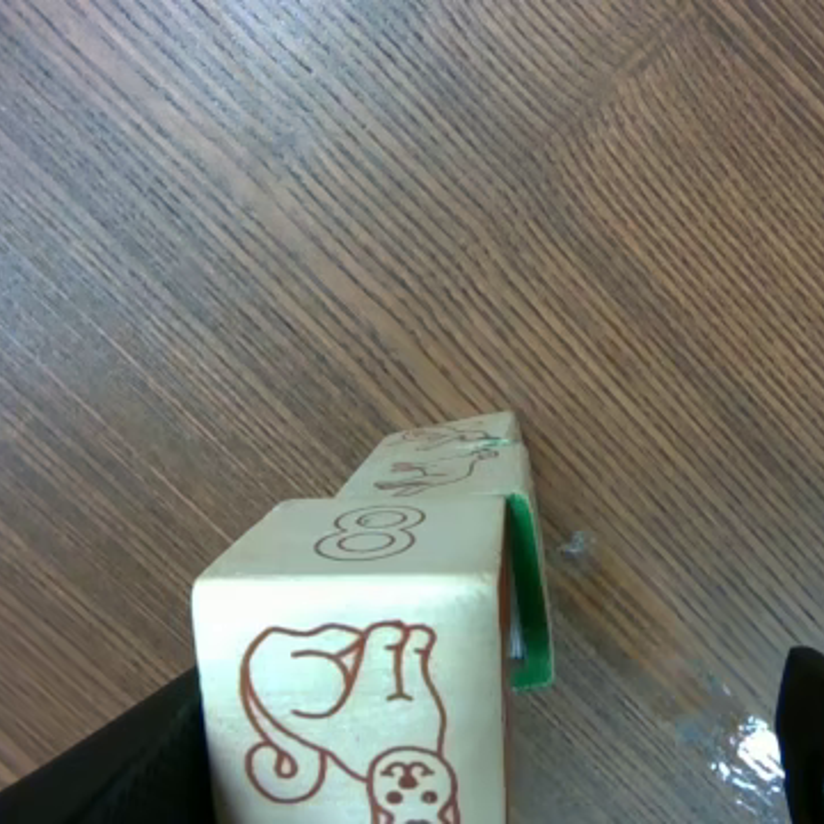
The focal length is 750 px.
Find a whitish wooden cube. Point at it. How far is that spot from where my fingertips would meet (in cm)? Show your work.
Where the fingertips would meet: at (520, 682), depth ≈ 9.5 cm
Whitish wooden cube: at (353, 596), depth ≈ 7.3 cm
Ahead = object depth - fingertip depth = 7.3 - 9.5 = -2.2 cm
Right of the fingertips ≈ -1.6 cm
Down from the fingertips ≈ -1.6 cm
Straight-line distance = √(ahead² + right² + down²) = √((-2.2)² + (-1.6)² + (-1.6)²) = 3.2 cm
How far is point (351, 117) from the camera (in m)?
0.150
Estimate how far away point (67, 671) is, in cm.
17.2
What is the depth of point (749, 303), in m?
0.157
